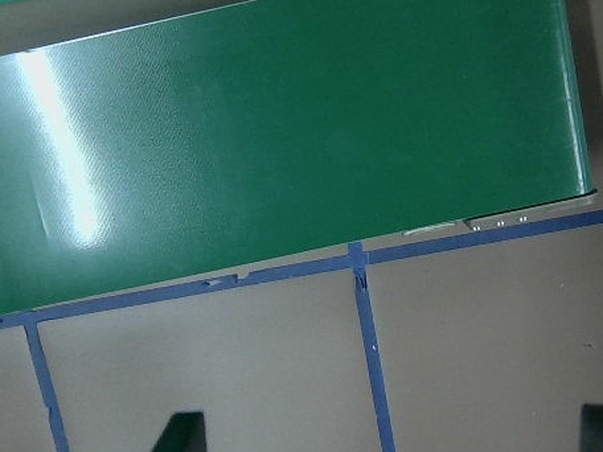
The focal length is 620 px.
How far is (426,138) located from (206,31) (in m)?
0.14

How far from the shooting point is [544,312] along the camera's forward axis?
44.1 cm

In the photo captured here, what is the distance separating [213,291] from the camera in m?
0.45

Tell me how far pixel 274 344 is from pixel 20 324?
7.32 inches

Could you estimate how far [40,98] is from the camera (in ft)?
1.19

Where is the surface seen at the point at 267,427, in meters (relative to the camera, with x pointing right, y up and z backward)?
(-0.025, -0.152, -0.473)

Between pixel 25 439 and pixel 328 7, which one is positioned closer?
pixel 328 7

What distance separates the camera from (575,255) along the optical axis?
431mm

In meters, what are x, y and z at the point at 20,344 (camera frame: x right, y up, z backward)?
(-0.206, -0.087, -0.471)

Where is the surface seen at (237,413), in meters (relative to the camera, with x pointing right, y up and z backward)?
(-0.048, -0.140, -0.472)

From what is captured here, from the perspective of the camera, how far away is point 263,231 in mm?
368

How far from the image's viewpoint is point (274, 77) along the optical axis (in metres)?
0.35

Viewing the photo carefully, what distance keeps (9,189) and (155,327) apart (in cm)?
14.5

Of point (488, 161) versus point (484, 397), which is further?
point (484, 397)

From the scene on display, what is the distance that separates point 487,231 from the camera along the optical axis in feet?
1.42

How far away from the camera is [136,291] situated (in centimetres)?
45.9

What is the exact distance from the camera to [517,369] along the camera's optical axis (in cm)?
45.2

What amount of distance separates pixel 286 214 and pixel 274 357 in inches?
5.59

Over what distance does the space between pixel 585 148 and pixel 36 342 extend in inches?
15.82

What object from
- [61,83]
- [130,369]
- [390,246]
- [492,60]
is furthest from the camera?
[130,369]

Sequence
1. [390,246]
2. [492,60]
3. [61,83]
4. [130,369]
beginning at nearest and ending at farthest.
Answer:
[492,60] < [61,83] < [390,246] < [130,369]

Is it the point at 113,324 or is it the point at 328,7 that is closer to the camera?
the point at 328,7

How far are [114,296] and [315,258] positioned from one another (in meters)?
0.15
